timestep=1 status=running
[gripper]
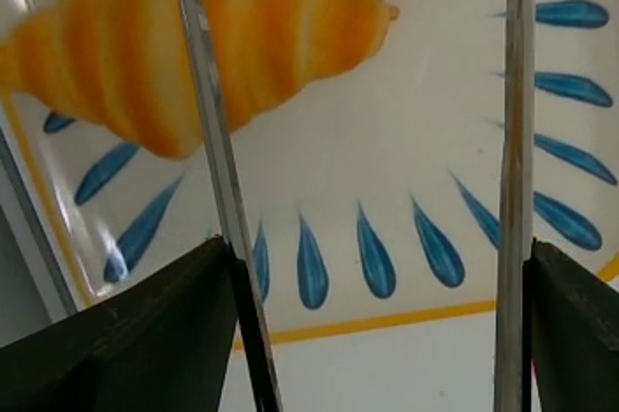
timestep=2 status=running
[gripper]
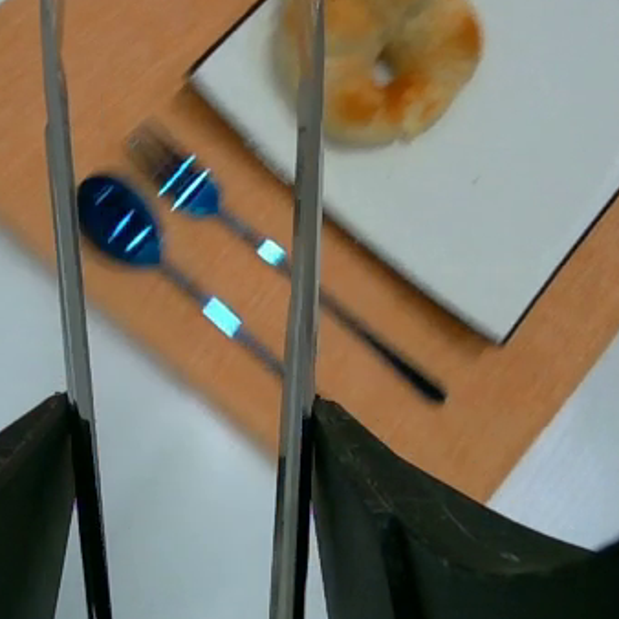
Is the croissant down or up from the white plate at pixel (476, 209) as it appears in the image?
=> Up
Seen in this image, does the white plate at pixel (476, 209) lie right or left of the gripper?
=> Right
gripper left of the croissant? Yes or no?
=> Yes
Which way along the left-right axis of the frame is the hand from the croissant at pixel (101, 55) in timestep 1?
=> Right
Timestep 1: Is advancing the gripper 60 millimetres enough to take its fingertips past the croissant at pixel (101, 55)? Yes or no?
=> No
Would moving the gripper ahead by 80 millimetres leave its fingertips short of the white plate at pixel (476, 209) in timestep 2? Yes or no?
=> Yes
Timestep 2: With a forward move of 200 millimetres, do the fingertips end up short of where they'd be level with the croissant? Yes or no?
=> Yes
